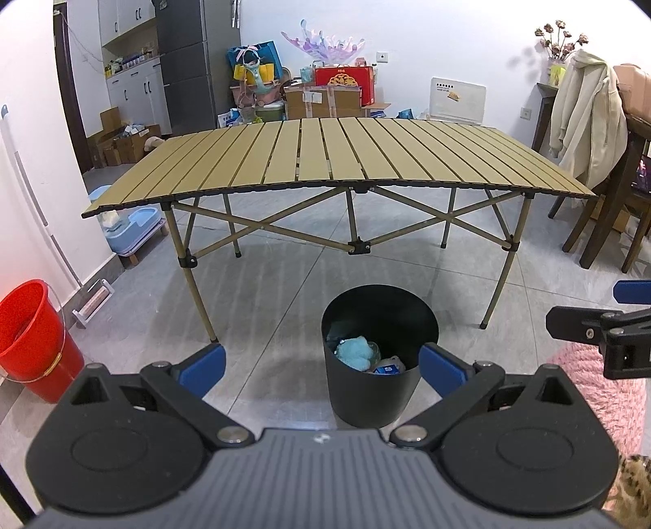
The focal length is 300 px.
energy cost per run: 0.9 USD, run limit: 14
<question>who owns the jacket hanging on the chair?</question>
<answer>Can't tell from the photo.</answer>
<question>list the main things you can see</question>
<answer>A slatted folding table, a dark bin, red buckets, cardboard boxes, a fridge, cabinets, a chair with a jacket on it, and black gripper parts.</answer>
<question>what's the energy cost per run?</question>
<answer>0.9 USD</answer>
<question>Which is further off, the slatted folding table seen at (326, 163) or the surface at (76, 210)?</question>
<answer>The surface at (76, 210).</answer>
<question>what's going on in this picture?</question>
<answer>A robot-style camera view of a tiled room with an empty slatted folding table in the middle, a bin in front of it and assorted household items around the edges.</answer>
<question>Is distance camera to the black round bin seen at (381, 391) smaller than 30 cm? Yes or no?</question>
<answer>No.</answer>
